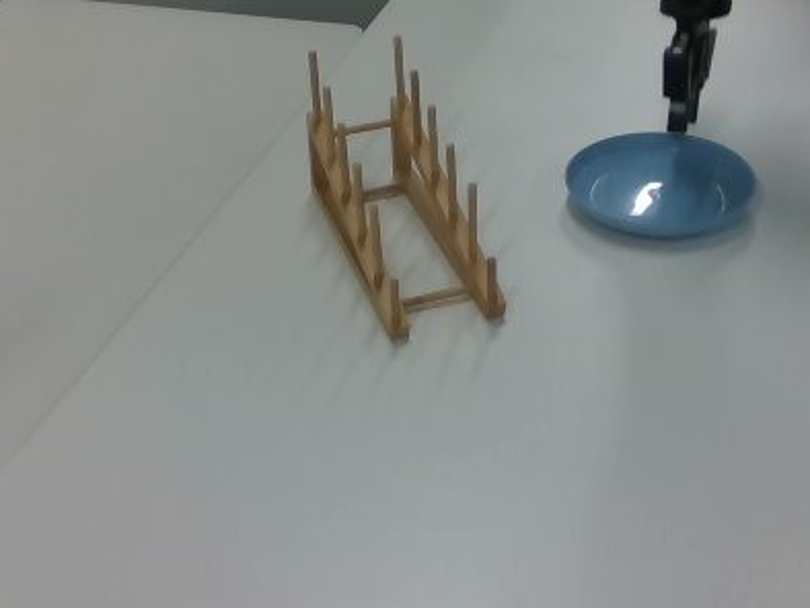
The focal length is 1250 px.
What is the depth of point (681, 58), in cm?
132.4
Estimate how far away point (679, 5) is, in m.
1.333
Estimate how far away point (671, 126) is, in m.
1.393
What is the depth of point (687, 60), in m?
1.321
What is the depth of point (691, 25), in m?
1.334
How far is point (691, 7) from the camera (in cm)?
132.7
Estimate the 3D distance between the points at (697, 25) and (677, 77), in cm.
5.9
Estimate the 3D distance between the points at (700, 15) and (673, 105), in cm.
10.3
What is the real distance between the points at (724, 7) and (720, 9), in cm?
0.7
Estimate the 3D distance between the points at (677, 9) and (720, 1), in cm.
4.4
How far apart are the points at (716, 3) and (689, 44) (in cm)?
4.9
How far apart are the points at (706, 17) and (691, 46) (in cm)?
3.3
